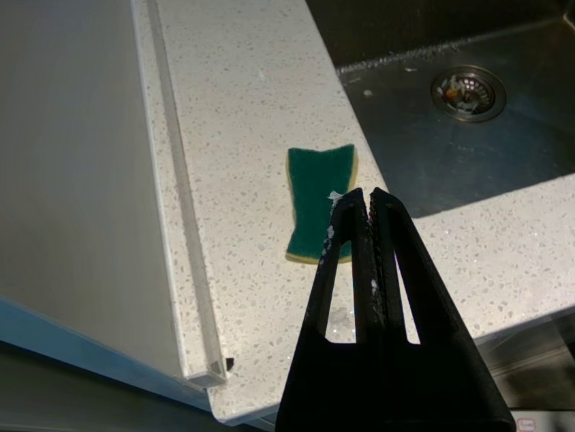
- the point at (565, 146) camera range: 60.5 cm
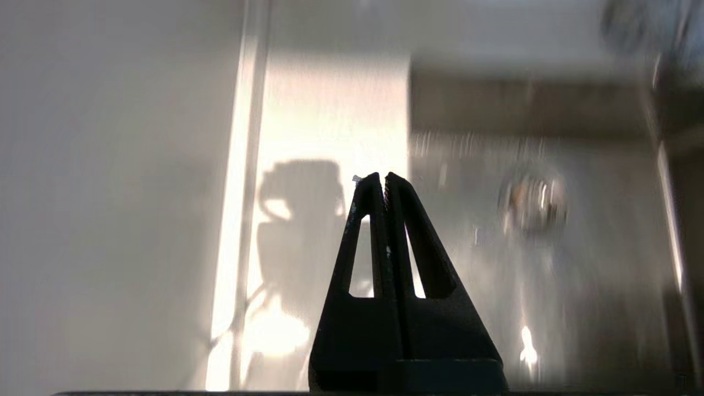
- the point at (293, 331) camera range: 35.0 cm
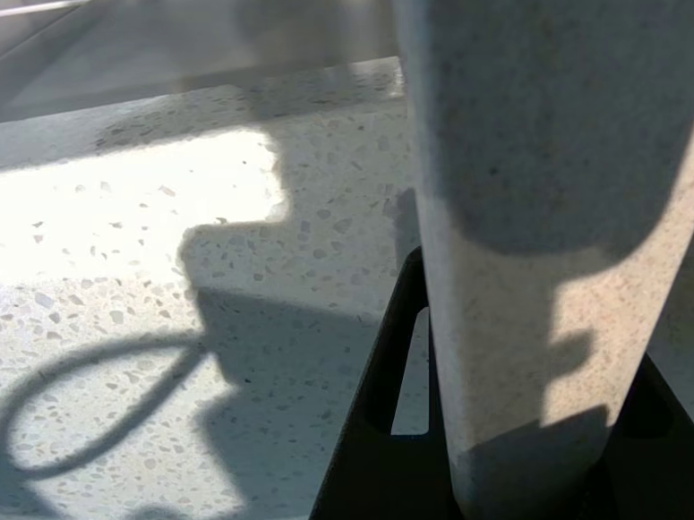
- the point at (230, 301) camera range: 16.5 cm
